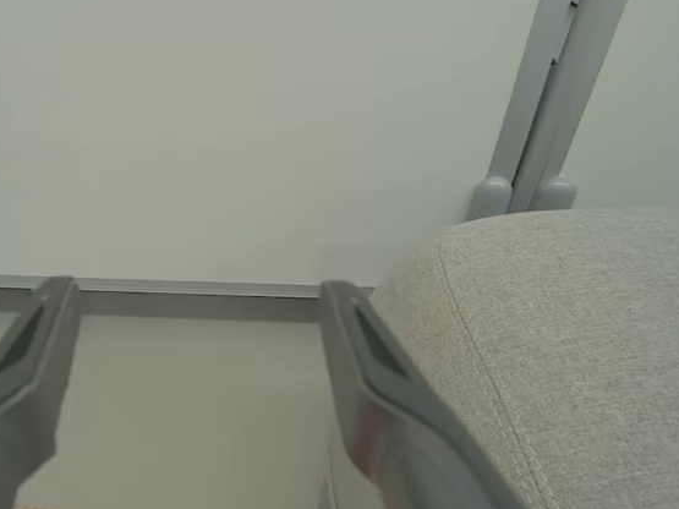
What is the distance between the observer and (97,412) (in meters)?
0.652

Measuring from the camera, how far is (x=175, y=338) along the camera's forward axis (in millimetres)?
771

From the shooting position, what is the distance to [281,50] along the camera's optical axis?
1.990 feet

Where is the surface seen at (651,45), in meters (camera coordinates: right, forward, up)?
(0.295, 0.668, 0.203)

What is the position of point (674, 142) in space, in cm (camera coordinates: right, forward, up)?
(34.3, 73.4, 11.8)

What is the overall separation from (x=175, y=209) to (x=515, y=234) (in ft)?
1.315

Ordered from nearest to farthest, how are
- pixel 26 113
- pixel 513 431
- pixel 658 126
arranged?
pixel 513 431
pixel 26 113
pixel 658 126

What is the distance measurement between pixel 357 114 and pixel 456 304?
13.17 inches

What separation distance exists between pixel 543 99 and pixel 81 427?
0.609 meters

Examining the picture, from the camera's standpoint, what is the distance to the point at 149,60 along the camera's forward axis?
23.07 inches

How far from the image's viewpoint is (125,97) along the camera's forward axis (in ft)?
1.974

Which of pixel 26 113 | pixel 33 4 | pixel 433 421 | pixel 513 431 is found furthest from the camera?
pixel 26 113

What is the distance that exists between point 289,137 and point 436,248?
282 millimetres

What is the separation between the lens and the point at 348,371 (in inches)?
3.68

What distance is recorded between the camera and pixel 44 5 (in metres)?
0.535

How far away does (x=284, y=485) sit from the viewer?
62.3 centimetres

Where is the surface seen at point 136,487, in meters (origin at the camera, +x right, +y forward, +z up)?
(-0.202, 0.586, -0.240)

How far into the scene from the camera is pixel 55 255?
2.289 feet

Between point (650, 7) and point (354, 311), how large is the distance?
659mm

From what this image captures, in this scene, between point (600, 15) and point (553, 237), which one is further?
point (600, 15)

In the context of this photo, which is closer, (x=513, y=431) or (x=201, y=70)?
(x=513, y=431)

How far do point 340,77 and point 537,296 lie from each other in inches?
13.85
